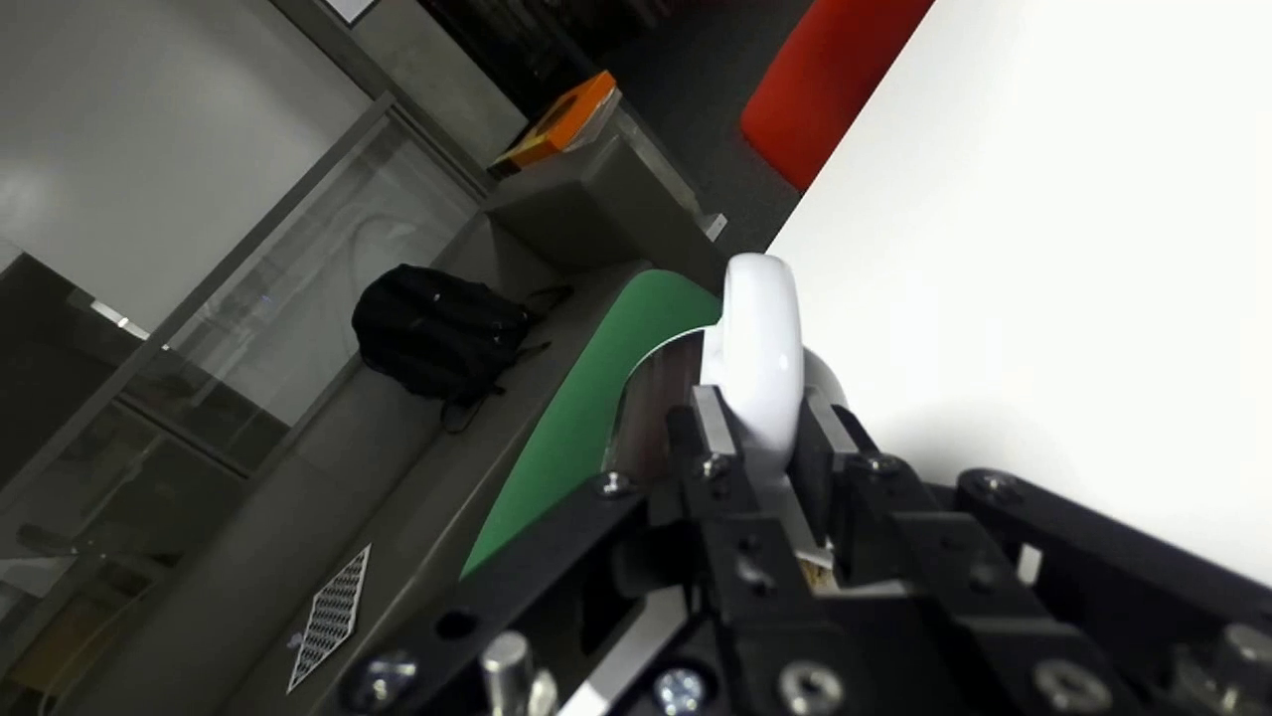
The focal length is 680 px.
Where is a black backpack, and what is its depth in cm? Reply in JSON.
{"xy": [439, 329], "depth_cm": 182.7}
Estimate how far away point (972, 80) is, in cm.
58.0
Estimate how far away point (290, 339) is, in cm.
239.4
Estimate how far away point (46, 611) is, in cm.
197.3
